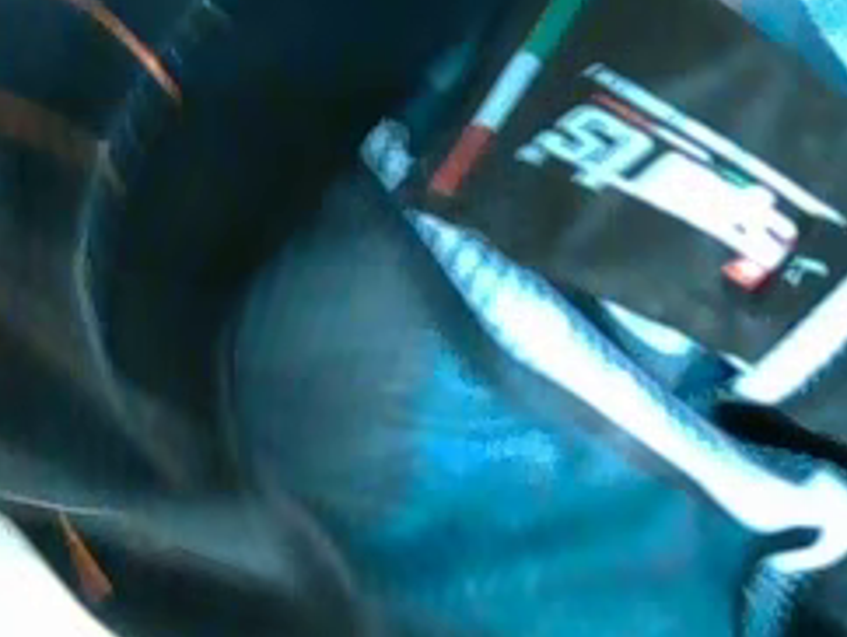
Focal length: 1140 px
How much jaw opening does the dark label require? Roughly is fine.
0.03 m

